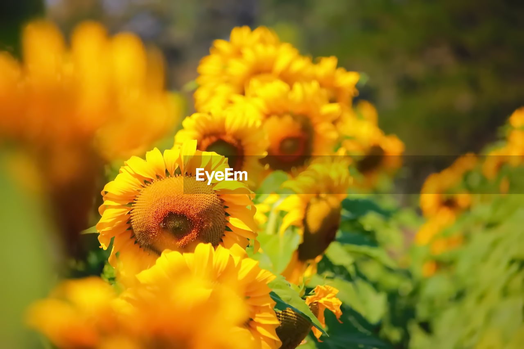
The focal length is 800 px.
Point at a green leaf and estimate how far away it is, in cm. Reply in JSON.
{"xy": [292, 300], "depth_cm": 82.0}
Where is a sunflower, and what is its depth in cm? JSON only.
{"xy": [172, 208], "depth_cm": 81.1}
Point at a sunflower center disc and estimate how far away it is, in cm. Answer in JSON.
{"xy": [177, 214], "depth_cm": 80.7}
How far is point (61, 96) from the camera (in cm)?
53.1
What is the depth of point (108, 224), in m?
0.81
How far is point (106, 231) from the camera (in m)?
0.81
